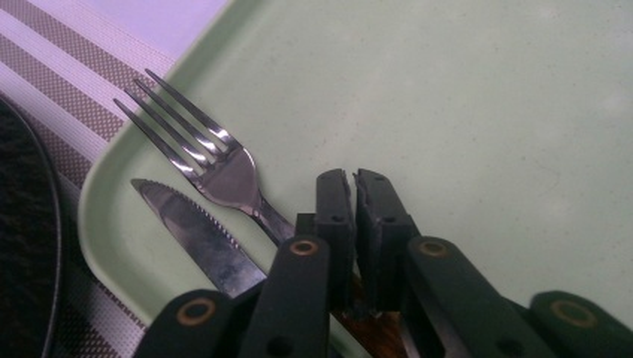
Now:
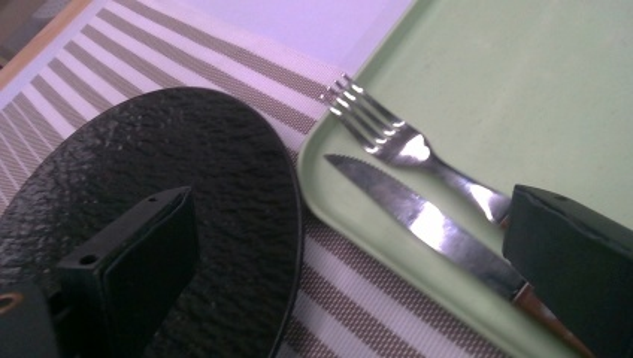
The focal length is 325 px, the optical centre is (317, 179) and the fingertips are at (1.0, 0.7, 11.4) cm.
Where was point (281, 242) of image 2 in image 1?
[34, 321]
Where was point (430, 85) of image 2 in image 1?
[273, 88]
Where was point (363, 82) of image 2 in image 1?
[189, 76]
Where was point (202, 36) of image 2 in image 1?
out of view
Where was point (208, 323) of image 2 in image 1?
out of view
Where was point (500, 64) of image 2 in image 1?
[358, 65]
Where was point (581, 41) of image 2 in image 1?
[452, 40]
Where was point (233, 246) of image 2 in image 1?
out of view
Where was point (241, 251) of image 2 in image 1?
out of view
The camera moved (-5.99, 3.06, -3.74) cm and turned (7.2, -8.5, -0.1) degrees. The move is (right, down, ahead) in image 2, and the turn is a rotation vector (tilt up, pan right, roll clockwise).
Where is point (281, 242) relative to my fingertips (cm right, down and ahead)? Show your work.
Same point in image 1: (34, 321)
Lens distortion: small
Corrected for the turn = (34, 321) rotated by (-7.2, 8.5, 0.1) degrees = (96, 353)
Parallax in x = 96 - 281 = -185 px
Pixels from centre = 96 - 317 = -221 px
Depth = (focal length * move right - pixels from centre * move ahead) / parallax = (325 * (-5.99) - (-221) * (-3.74)) / (-185) = (-1946.75 - 826.54) / (-185) = -2773.29 / (-185) = 15.0 cm
Right of the camera = (x - centre x) * depth / focal length = (281 - 317) * 15.0 / 325 = -1.7 cm
Down from the camera = (y - centre y) * depth / focal length = (242 - 179) * 15.0 / 325 = 2.9 cm
From the fingertips = (right, down, depth) - fingertips = (-1.7, 2.9, 15.0) - (1.0, 0.7, 11.4) = (-2.7, 2.2, 3.6) cm
Between the fingers? no
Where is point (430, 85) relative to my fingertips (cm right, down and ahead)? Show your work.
Same point in image 1: (273, 88)
Lens distortion: small
Corrected for the turn = (273, 88) rotated by (-7.2, 8.5, 0.1) degrees = (322, 131)
Parallax in x = 322 - 430 = -108 px
Pixels from centre = 322 - 317 = 5 px
Depth = (focal length * move right - pixels from centre * move ahead) / parallax = (325 * (-5.99) - 5 * (-3.74)) / (-108) = (-1946.75 - (-18.7)) / (-108) = -1928.05 / (-108) = 17.9 cm
Right of the camera = (x - centre x) * depth / focal length = (430 - 317) * 17.9 / 325 = 6.2 cm
Down from the camera = (y - centre y) * depth / focal length = (85 - 179) * 17.9 / 325 = -5.2 cm
From the fingertips = (right, down, depth) - fingertips = (6.2, -5.2, 17.9) - (1.0, 0.7, 11.4) = (5.2, -5.9, 6.5) cm
Between the fingers? no
